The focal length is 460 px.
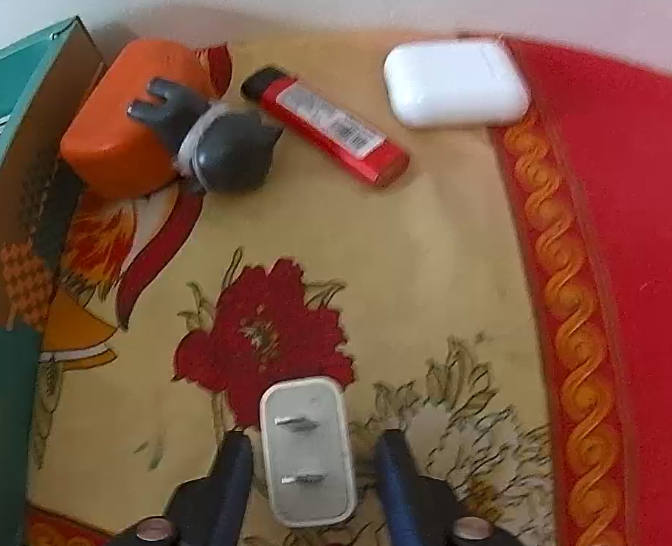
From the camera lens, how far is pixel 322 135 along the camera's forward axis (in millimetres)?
167

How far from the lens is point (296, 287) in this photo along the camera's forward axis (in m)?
0.152

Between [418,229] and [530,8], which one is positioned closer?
[418,229]

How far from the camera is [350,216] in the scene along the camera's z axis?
0.531 feet

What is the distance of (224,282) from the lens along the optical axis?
0.157 m

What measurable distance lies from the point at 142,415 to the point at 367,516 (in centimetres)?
8.1

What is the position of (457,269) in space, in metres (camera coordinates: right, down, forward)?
(0.040, -0.002, 0.148)

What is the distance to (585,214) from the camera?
15.2 centimetres

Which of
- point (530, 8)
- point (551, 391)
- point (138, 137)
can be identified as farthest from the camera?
point (530, 8)

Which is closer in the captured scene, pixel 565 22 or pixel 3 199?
pixel 3 199

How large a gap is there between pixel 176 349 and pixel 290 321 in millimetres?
41

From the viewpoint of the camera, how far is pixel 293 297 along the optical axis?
0.151 m

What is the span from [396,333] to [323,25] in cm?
15.9

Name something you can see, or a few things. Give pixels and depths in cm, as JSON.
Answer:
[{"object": "white charger plug", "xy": [309, 451], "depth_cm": 11.6}, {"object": "floral mat", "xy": [464, 274], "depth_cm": 14.7}, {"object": "orange block", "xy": [128, 138], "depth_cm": 14.8}, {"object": "grey figurine", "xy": [220, 145], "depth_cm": 14.9}, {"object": "white earbud case", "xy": [453, 83], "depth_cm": 16.2}, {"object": "red lighter", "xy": [331, 134], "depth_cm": 16.7}]

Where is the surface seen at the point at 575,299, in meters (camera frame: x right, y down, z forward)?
(0.081, 0.007, 0.139)

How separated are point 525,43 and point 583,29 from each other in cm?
3.2

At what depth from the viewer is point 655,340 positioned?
5.06 inches

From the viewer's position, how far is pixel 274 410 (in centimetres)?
12.2
